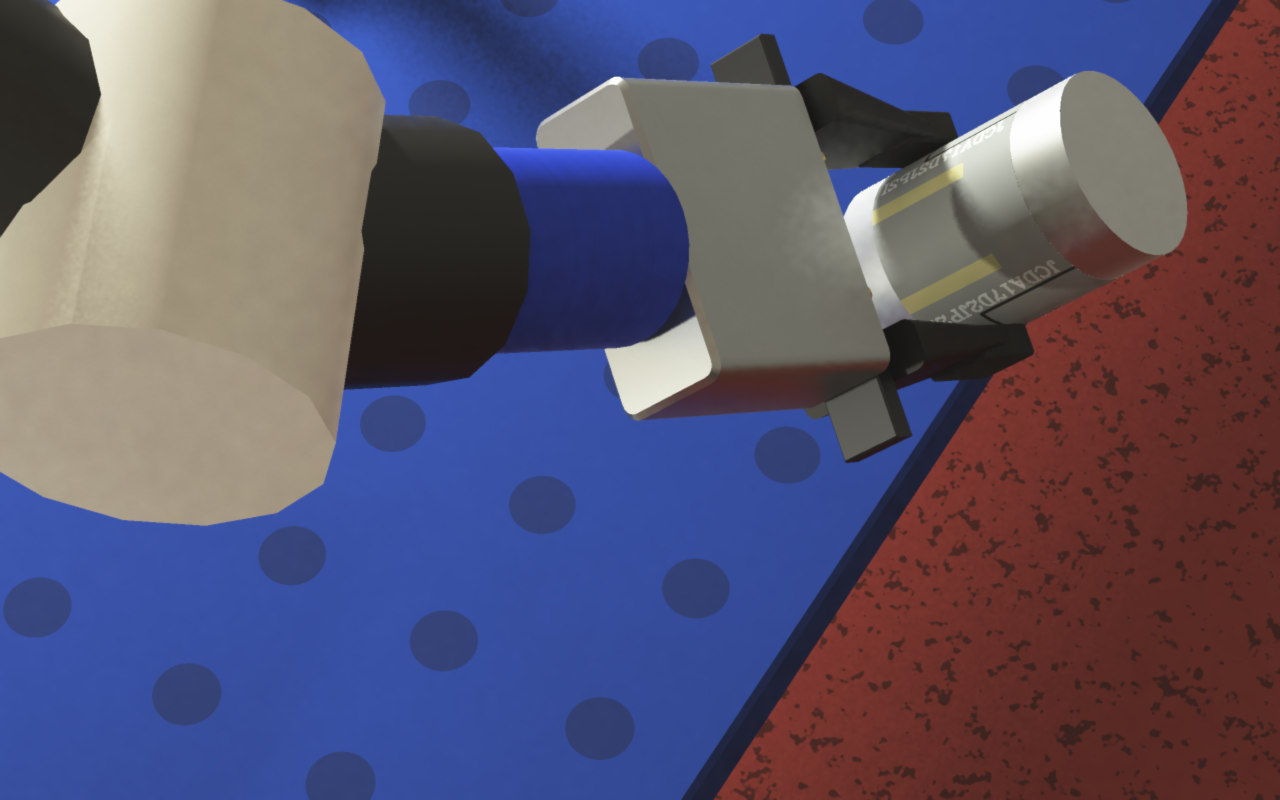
larger camera distance the bottle at (1023, 210) or the spot at (151, 738):
spot at (151, 738)
nearer of the spot at (939, 623) and the spot at (814, 120):
spot at (814, 120)
d(the spot at (939, 623), the bottle at (1023, 210)) (inches):
45.5
estimated depth of the spot at (590, 93) (inches):
28.9
shallower of the spot at (220, 514) and the spot at (1102, 225):
spot at (220, 514)
